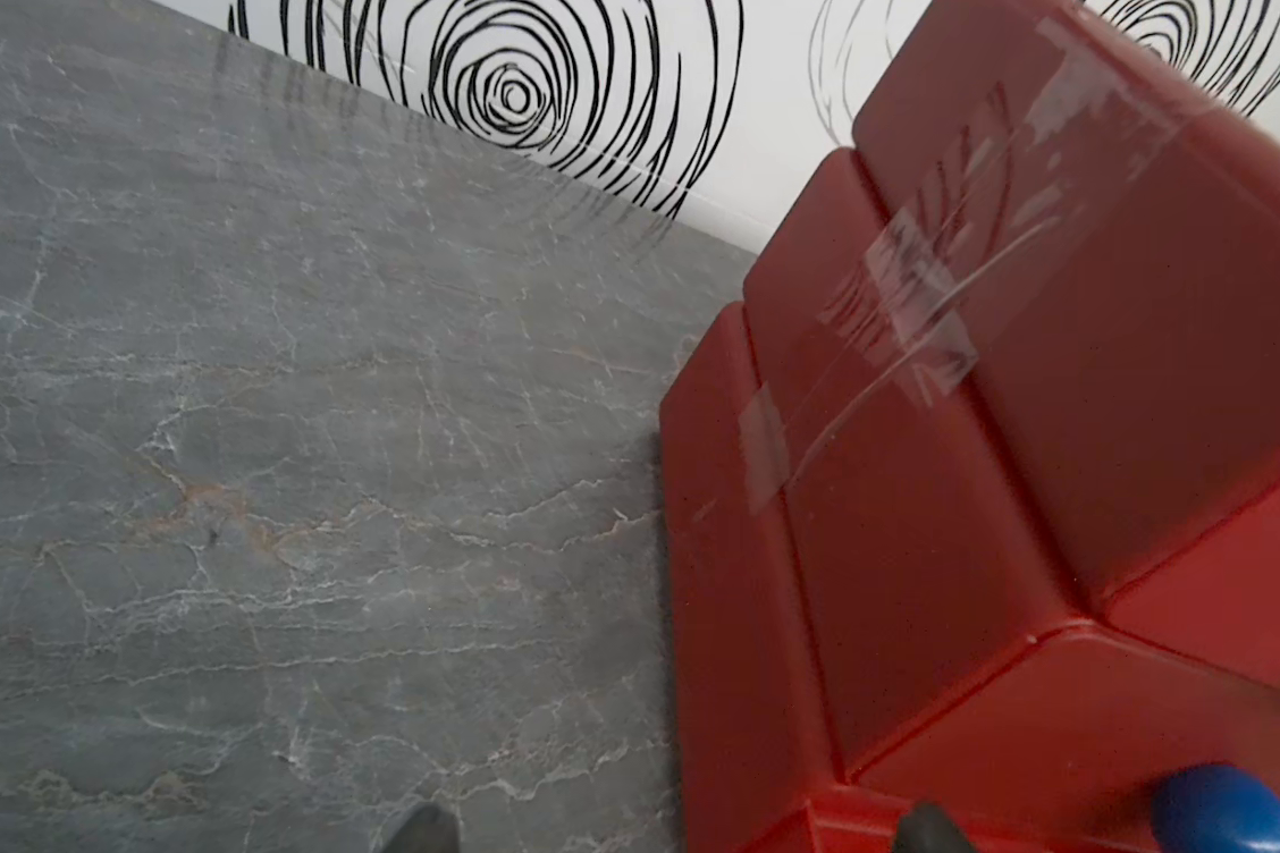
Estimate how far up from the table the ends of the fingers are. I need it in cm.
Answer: The tips are 13.2 centimetres up.
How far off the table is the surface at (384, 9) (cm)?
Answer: It's 2.7 centimetres up.
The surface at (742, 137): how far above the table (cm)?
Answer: It's 5.2 centimetres up.
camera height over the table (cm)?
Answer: It's 21.8 centimetres up.
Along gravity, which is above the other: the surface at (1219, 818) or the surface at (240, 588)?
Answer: It's the surface at (1219, 818).
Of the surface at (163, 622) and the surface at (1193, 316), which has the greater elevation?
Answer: The surface at (1193, 316) is higher.
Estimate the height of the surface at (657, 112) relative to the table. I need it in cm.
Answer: It's 4.1 centimetres up.
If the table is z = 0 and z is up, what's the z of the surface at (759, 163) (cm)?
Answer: Its height is 4.0 centimetres.
